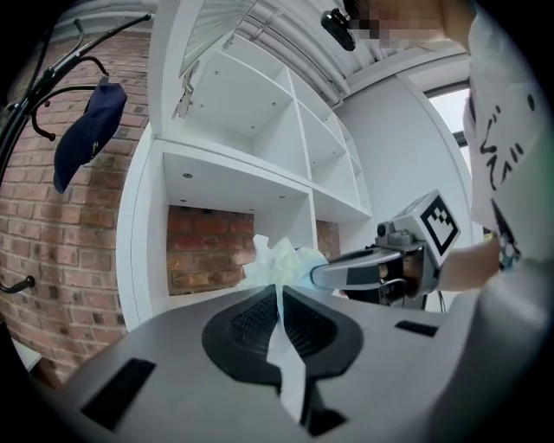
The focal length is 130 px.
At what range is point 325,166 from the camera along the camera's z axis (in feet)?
2.238

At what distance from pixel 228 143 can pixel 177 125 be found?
10.85 inches

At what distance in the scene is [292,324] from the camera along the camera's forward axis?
0.085 meters

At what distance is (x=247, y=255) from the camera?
1.592 ft

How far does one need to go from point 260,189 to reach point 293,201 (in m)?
0.096

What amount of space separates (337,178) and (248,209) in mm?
509

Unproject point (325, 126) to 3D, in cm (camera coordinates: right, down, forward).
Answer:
(19.4, -38.0, 44.4)

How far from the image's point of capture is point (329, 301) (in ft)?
0.245

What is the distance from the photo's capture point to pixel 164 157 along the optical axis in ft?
0.383

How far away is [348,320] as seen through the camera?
0.048m

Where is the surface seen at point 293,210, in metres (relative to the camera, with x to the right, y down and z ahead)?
(0.039, -0.024, 0.300)

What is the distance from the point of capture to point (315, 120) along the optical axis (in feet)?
1.366

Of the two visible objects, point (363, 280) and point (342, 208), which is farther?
point (342, 208)

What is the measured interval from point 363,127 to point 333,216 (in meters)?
1.161

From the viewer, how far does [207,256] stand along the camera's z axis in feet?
1.282

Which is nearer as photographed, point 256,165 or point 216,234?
point 256,165

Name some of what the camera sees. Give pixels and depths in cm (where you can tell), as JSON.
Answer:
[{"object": "pack", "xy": [283, 259]}, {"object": "brick wall", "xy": [203, 250], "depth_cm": 38.7}, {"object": "dark cap", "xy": [89, 131]}]

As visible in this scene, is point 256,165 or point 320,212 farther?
point 320,212
